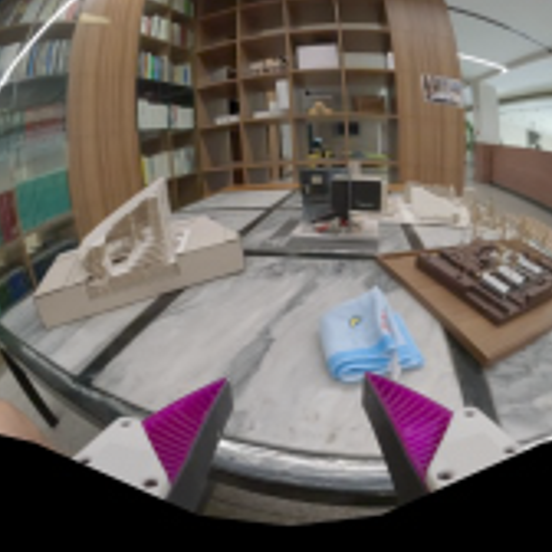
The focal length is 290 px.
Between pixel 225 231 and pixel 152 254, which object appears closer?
pixel 152 254

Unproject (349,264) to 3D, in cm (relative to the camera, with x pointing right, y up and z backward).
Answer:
(18.6, 2.9, -71.0)

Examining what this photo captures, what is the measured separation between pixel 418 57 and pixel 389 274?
2701 millimetres

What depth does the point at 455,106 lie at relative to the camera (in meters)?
2.014

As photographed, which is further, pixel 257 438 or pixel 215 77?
pixel 215 77

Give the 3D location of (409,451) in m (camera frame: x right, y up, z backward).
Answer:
(0.045, -0.062, -0.078)

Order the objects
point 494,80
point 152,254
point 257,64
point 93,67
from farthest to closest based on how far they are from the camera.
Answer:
point 494,80 > point 257,64 > point 93,67 > point 152,254

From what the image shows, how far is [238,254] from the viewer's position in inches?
27.63

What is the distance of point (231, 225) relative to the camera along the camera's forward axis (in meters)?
1.140

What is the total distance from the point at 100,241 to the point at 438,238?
978 mm

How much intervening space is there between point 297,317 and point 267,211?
882 millimetres

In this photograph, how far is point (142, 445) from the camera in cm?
8.3

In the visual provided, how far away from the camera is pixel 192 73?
8.437ft

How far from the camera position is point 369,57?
4.001 m

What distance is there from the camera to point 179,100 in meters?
2.776

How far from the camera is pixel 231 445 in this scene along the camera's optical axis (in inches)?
11.05

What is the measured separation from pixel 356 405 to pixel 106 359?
41.0cm

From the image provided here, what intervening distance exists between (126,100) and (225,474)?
2.436m

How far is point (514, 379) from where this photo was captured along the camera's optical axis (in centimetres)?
28.8

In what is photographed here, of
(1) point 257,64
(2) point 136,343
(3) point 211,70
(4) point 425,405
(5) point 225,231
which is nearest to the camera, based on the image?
(4) point 425,405

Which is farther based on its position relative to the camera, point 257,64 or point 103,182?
point 257,64

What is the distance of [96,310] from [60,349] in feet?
0.472

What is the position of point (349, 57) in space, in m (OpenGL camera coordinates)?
(1.344, 4.109, -4.107)
